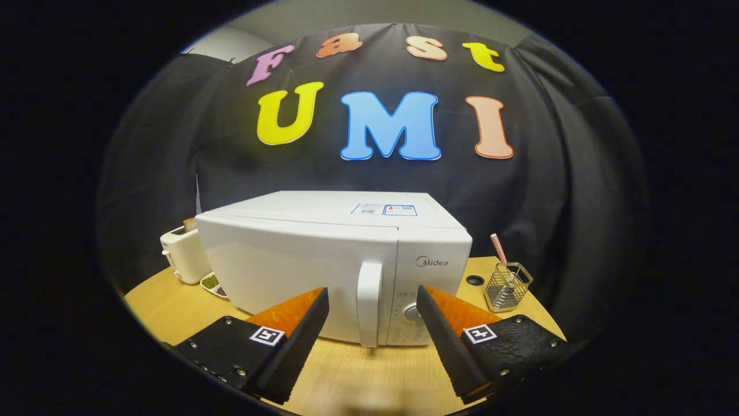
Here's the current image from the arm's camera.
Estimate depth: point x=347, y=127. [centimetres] Approximately 58.6 centimeters
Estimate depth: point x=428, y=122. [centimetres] Approximately 54.9 centimeters
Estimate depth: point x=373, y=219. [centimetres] Approximately 20.1 centimeters
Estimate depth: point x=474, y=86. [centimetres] Approximately 48.0 centimeters
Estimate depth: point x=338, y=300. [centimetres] Approximately 18.9 centimeters
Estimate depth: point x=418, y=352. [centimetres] Approximately 21.7 centimeters
